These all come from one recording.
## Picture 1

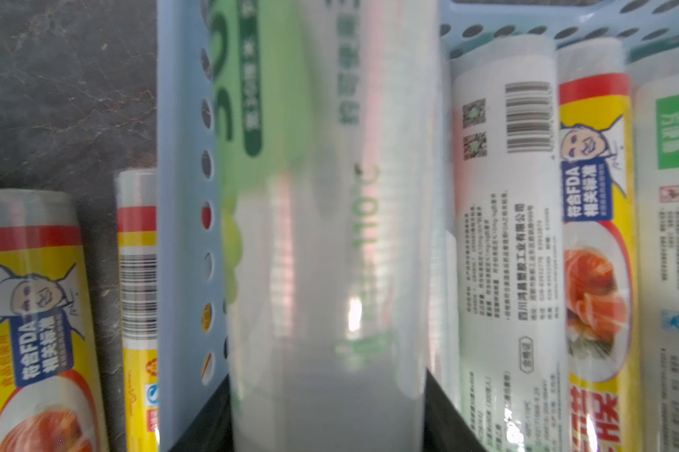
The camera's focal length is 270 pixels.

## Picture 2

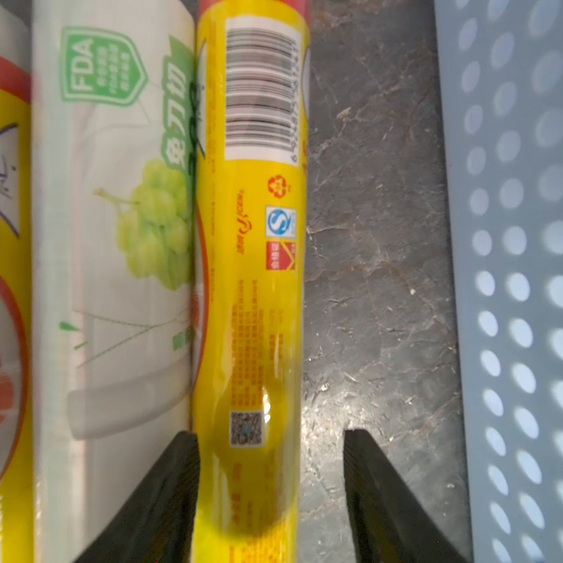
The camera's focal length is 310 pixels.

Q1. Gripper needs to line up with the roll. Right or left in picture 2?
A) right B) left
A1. B) left

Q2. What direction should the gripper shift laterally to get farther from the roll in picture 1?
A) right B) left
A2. B) left

